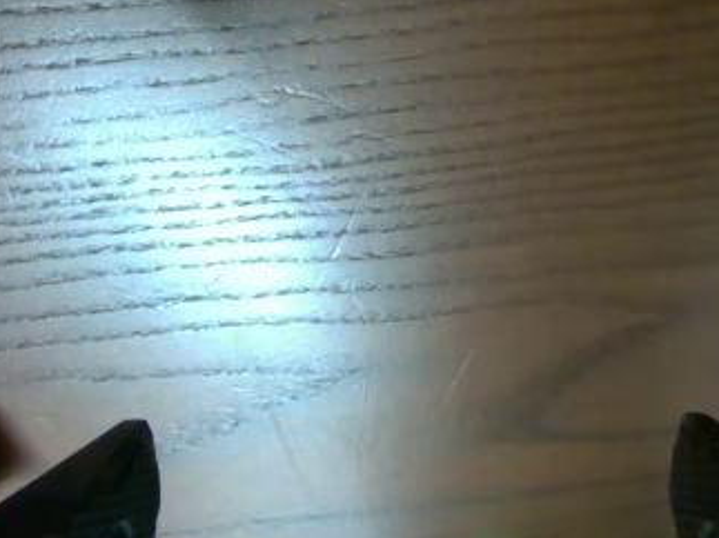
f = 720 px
how much farther is point (127, 372) compared to point (79, 41)
Options: 35 millimetres | 49 millimetres | 25 millimetres
49 millimetres
how much farther is point (530, 174) compared to point (123, 521)
Options: 36 millimetres | 286 millimetres | 72 millimetres | 143 millimetres
72 millimetres
how much farther is point (225, 492) compared to point (145, 263)
Options: 26 millimetres | 98 millimetres | 50 millimetres
50 millimetres
How far is point (123, 521) away from point (145, 263)?
Options: 205 millimetres | 325 millimetres | 129 millimetres | 81 millimetres
81 millimetres
From the camera, how far is point (132, 254)?
Options: 289 millimetres | 159 millimetres
159 millimetres
Kindly provide the distance between point (127, 372) and point (79, 41).
Options: 57 millimetres | 119 millimetres | 82 millimetres
82 millimetres
